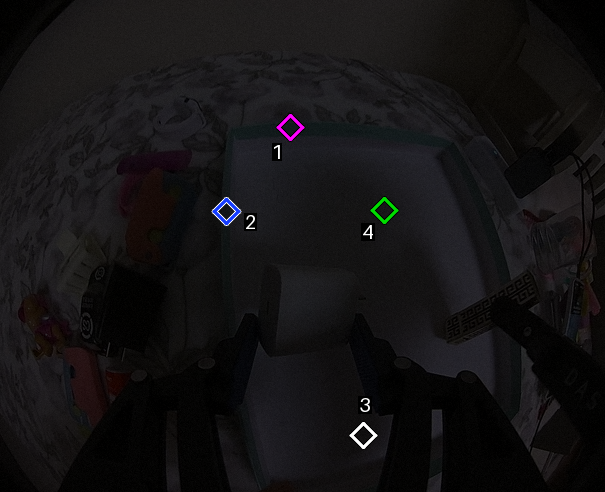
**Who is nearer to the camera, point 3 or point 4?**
point 3

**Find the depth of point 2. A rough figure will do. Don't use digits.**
one hundred forty-three millimetres

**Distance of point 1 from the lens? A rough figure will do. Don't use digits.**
one hundred seventy-two millimetres

